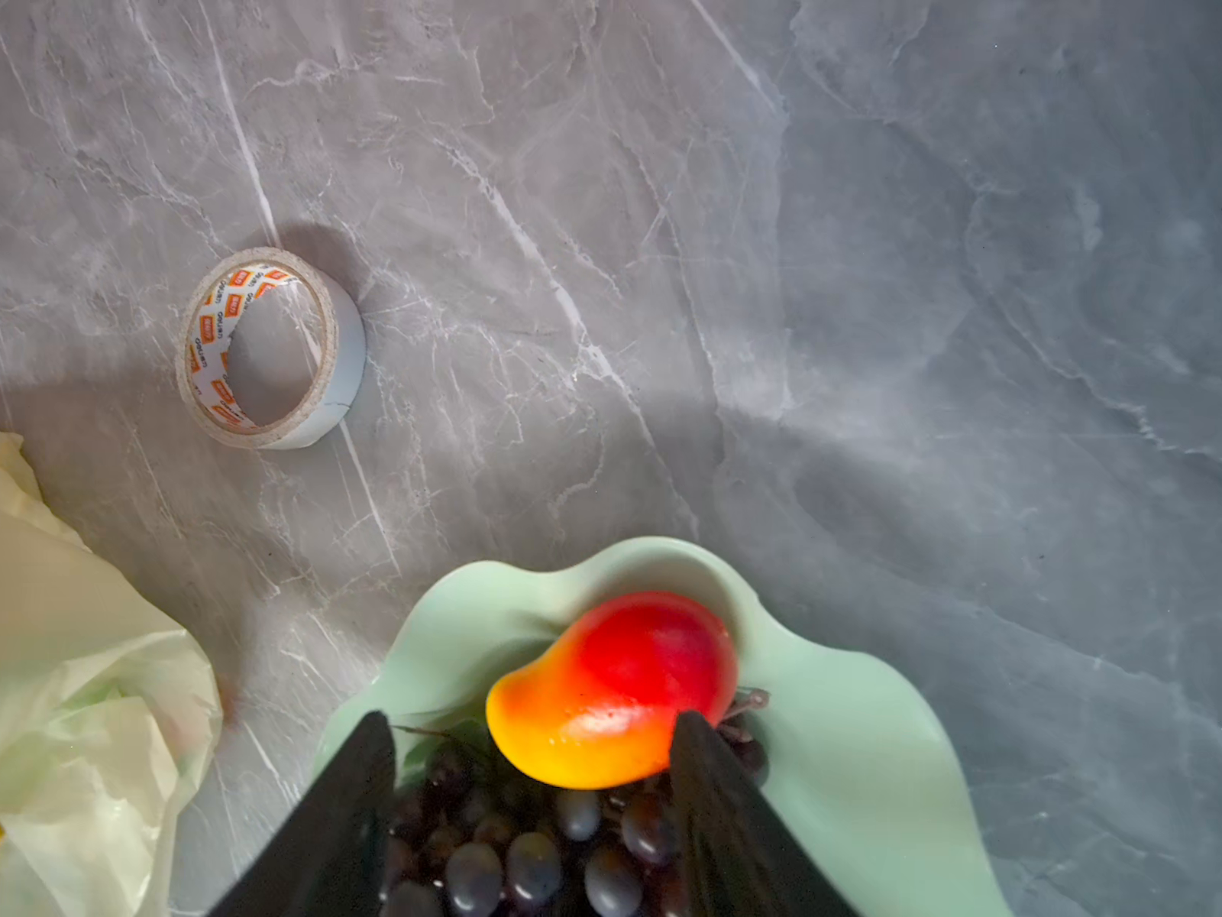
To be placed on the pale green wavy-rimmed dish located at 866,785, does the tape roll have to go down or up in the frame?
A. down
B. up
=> A.
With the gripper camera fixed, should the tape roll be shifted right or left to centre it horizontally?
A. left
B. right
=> B.
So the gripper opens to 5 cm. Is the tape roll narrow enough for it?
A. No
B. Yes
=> A.
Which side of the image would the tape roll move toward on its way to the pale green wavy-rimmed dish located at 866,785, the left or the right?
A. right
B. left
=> A.
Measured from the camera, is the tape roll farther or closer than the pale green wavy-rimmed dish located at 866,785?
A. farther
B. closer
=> A.
